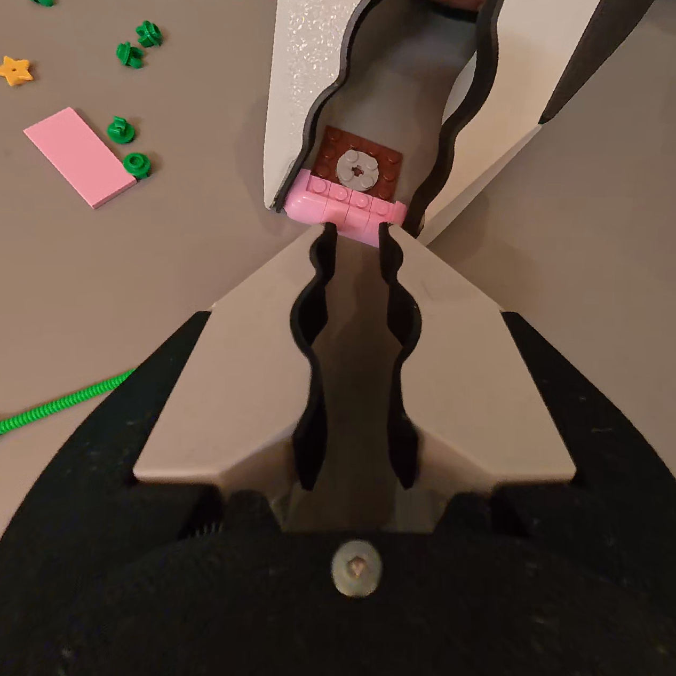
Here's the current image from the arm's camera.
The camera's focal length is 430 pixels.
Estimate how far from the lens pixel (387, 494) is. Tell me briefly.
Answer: That's 149 mm.
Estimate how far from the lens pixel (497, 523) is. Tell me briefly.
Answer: That's 67 mm.
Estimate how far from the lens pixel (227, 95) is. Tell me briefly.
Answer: That's 150 mm.
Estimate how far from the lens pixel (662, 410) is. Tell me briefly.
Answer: That's 175 mm.
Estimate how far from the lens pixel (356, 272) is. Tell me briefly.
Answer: That's 154 mm.
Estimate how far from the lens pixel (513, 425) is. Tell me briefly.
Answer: That's 73 mm.
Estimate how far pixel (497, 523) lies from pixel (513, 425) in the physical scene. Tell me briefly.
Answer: ~15 mm
